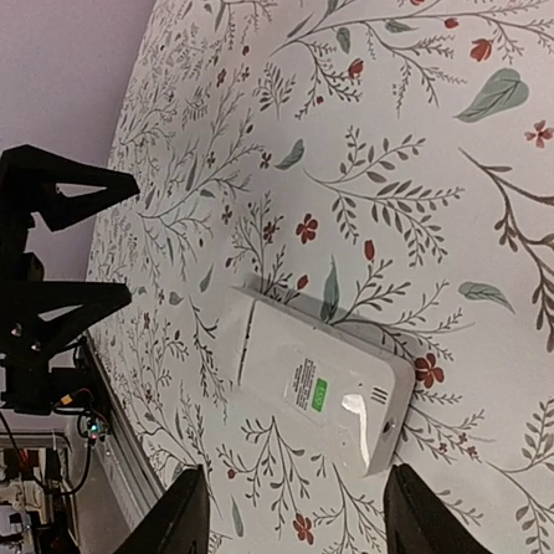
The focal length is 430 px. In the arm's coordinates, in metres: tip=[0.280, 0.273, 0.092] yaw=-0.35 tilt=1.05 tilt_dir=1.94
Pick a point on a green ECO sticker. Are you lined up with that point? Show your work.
Green ECO sticker: pixel (319, 394)
Going straight down, the gripper lands at: (461, 440)
Offset right in the picture ≈ -0.061 m
Offset up in the picture ≈ 0.021 m
Picture right, in the arm's axes = (cos(yaw), sin(yaw)) = (cos(-0.35), sin(-0.35)) = (0.939, -0.343)
Picture up, in the arm's axes = (-sin(yaw), cos(yaw)) = (0.343, 0.939)
Move = offset right · picture right + offset up · picture up = -0.061 · (0.939, -0.343) + 0.021 · (0.343, 0.939) = (-0.050, 0.041) m
New position = tip + move = (0.280, 0.273) + (-0.050, 0.041) = (0.230, 0.314) m
Length of the move = √((-0.050)² + 0.041²) = 0.065 m
Lined up (within 0.02 m)? 0.065 ≥ 0.02, so no
